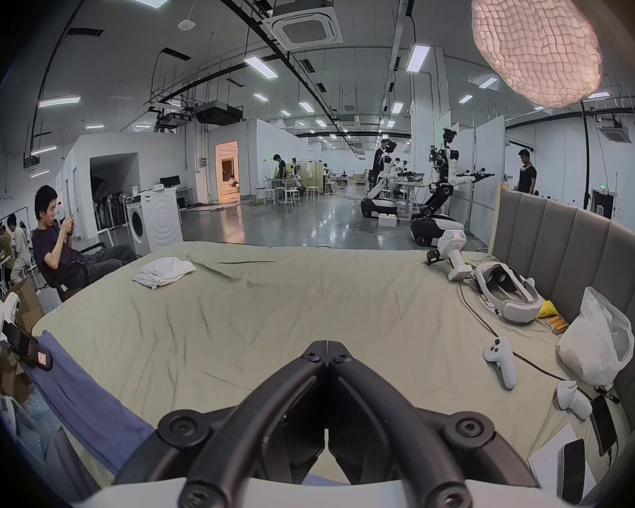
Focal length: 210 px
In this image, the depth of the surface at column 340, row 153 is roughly 6.47 m.
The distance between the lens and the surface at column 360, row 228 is 3.24 m.
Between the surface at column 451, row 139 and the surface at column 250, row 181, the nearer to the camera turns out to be the surface at column 451, row 139.
